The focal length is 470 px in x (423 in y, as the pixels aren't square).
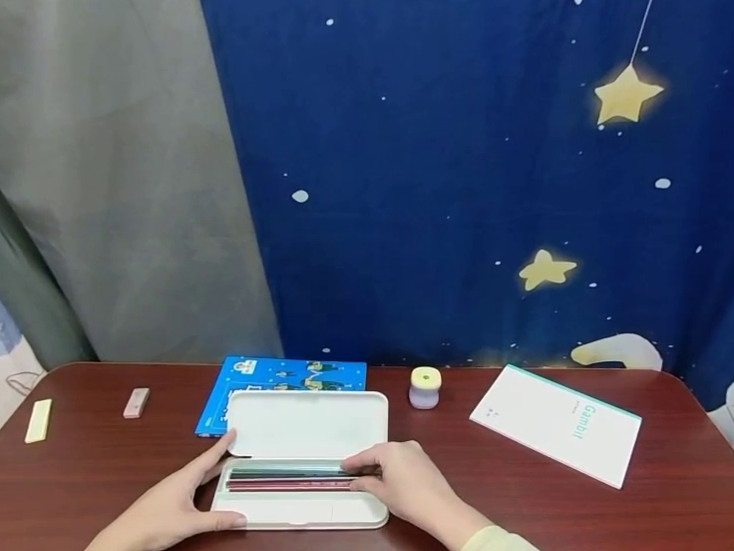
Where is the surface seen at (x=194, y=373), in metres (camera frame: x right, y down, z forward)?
(-0.262, 0.166, 0.717)

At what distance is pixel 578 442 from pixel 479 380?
6.53 inches

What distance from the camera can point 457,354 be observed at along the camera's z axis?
725 millimetres

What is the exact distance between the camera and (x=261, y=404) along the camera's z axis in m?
0.59

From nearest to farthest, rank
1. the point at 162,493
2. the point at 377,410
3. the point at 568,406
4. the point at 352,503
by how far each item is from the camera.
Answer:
1. the point at 162,493
2. the point at 352,503
3. the point at 377,410
4. the point at 568,406

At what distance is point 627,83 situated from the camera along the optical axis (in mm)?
501

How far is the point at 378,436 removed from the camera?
0.58 m

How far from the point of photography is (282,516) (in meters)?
0.52

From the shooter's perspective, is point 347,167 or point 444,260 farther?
point 444,260

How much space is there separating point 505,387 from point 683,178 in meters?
0.38

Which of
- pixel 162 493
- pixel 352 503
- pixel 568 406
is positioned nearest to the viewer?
pixel 162 493

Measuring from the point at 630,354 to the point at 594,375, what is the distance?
2.63 inches

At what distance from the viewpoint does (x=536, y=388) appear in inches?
27.32

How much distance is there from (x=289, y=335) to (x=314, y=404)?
0.15 m

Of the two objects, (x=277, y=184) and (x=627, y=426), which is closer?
(x=277, y=184)

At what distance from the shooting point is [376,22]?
1.520 ft

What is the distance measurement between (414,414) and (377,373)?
9.8 cm

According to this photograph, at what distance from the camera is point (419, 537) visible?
1.661 feet

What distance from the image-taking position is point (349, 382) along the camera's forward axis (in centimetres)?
69.5

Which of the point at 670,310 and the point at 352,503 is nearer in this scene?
the point at 352,503

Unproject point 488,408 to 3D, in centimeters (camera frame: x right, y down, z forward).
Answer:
(17.5, 21.2, 66.1)

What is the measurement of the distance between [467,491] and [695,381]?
0.42m

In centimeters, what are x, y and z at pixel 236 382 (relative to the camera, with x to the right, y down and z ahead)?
(-19.5, 17.7, 70.0)
